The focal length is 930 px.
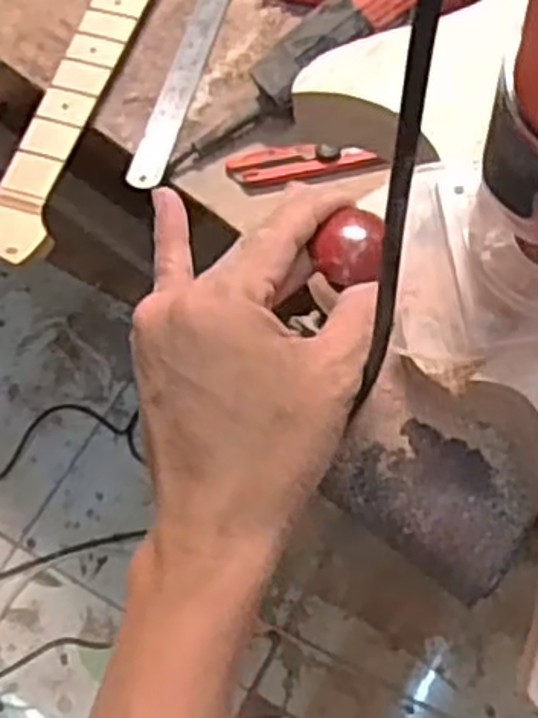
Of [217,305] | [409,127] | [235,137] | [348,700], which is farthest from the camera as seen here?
[348,700]

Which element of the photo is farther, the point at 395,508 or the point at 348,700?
the point at 348,700

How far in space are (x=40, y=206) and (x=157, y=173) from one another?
98mm

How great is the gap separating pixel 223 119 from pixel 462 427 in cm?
46.4

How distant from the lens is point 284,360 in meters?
0.325

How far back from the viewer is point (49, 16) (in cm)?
84.3

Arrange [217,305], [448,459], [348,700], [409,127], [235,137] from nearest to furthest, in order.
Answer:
[409,127], [217,305], [448,459], [235,137], [348,700]

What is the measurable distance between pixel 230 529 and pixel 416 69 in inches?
6.69

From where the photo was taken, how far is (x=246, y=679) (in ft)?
4.227

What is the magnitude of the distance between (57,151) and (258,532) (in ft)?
1.718

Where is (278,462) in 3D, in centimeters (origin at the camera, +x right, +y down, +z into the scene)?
(0.3, 3.6, 32.4)

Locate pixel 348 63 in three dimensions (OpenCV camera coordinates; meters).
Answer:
(0.037, -0.140, 0.431)

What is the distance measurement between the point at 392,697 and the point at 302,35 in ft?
2.945

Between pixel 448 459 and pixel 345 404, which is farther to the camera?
pixel 448 459

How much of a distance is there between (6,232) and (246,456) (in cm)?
49.5

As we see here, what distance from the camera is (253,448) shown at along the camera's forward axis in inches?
12.66

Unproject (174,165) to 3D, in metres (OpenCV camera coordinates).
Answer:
(-0.078, -0.161, 0.769)

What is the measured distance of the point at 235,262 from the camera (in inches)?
12.96

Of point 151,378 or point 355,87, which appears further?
point 355,87

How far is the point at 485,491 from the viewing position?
1.304ft

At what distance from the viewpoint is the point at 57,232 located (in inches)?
29.84

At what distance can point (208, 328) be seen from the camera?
12.44 inches

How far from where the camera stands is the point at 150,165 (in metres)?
0.769
